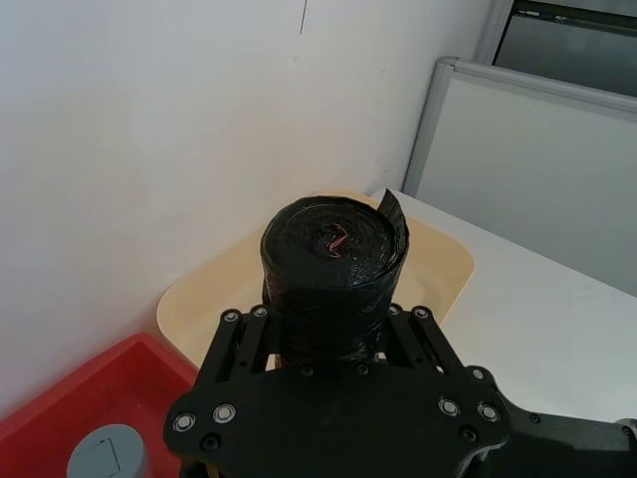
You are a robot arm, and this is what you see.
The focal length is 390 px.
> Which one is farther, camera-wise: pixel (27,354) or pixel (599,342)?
Pixel (599,342)
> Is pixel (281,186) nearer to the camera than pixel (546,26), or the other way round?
Pixel (281,186)
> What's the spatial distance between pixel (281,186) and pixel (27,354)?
Around 31.3 centimetres
